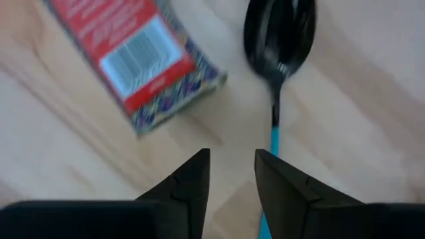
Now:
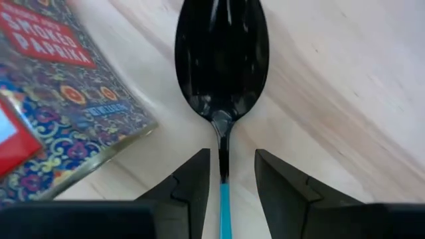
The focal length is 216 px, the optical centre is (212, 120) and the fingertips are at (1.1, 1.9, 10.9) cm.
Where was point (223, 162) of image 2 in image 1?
[275, 112]
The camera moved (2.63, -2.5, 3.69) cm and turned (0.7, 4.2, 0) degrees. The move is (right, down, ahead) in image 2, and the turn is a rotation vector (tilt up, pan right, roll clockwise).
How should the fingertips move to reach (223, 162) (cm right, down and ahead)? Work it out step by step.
Same point in image 1: (275, 112)
Lens distortion: small
With the camera's turn undone = (275, 112) rotated by (-0.7, -4.2, 0) degrees = (258, 115)
Shift in y = 115 − 162 = -47 px
Pixels from centre = 115 − 120 = -5 px
Depth = (focal length × move down − pixels from centre × move ahead) ÷ shift = (216 × (-2.5) − (-5) × 3.69) ÷ (-47) = (-540 − (-18.45)) ÷ (-47) = -521.55 ÷ (-47) = 11.1 cm
Right of the camera = (x − centre x) × depth ÷ focal length = (223 − 212) × 11.1 ÷ 216 = 0.6 cm
Down from the camera = (y − centre y) × depth ÷ focal length = (162 − 120) × 11.1 ÷ 216 = 2.2 cm
From the fingertips = (right, down, depth) − fingertips = (0.6, 2.2, 11.1) − (1.1, 1.9, 10.9) = (-0.5, 0.3, 0.2) cm
Between the fingers? yes
